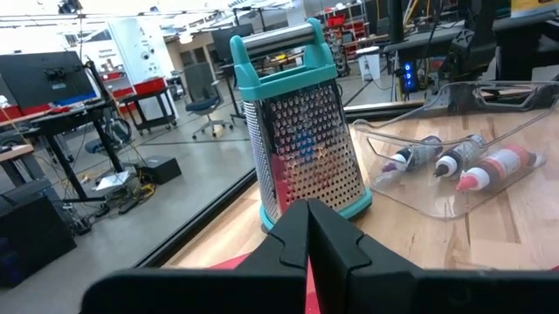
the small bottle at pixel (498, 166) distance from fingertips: 40.5 cm
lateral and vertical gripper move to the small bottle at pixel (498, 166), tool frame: right: 29.1 cm, then down: 8.7 cm
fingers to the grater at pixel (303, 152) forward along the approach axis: 21.7 cm
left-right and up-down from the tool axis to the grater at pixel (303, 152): right: 1.4 cm, then down: 4.9 cm
